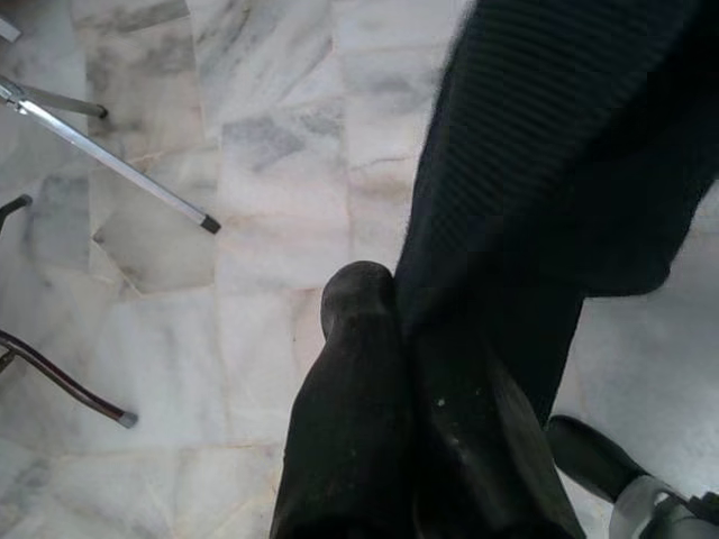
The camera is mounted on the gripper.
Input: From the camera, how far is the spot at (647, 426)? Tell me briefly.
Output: From the lens, the spot at (647, 426) is about 56.1 cm away.
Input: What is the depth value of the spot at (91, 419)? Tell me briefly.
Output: From the viewpoint of this photo, the spot at (91, 419) is 85.1 cm away.
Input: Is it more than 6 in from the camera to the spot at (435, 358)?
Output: nope
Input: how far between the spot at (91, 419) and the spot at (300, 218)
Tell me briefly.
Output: Taking depth into account, the spot at (91, 419) and the spot at (300, 218) are 55.8 cm apart.
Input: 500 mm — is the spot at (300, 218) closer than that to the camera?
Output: nope
